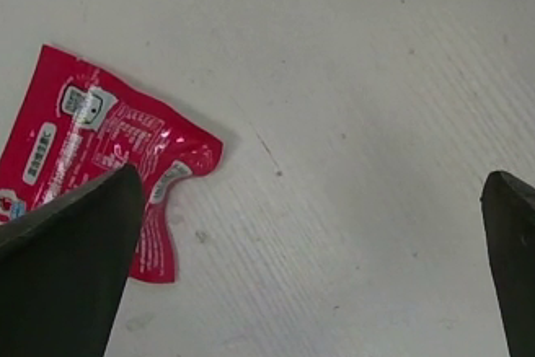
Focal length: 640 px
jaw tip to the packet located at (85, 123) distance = 0.196 meters
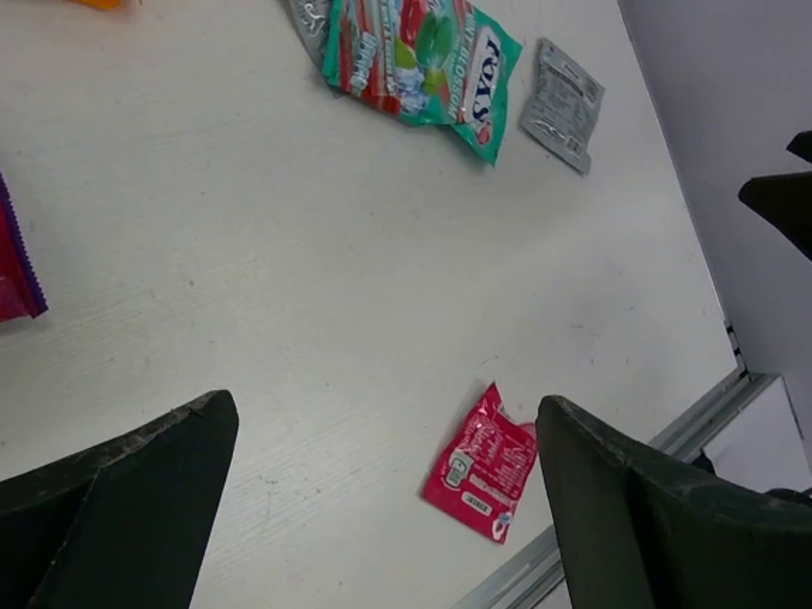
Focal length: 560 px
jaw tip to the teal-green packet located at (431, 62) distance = 0.362 meters
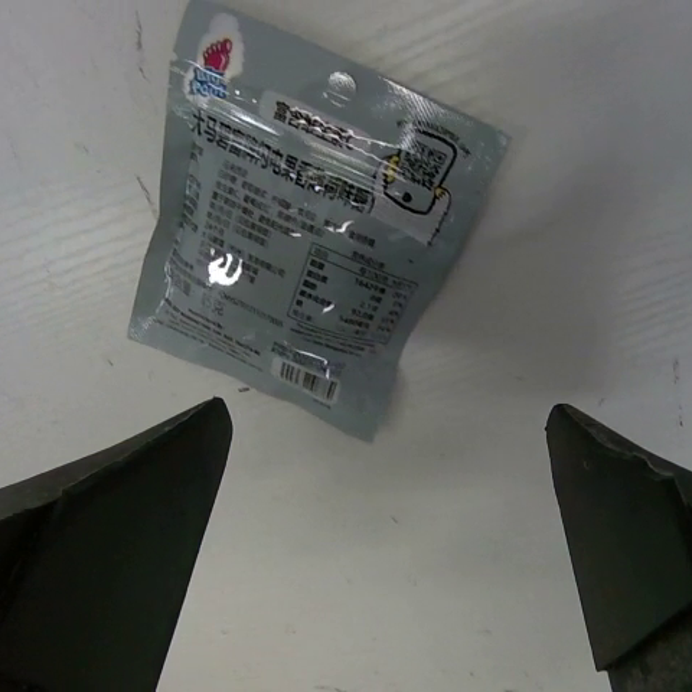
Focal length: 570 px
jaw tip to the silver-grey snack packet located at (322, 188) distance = 0.067 meters
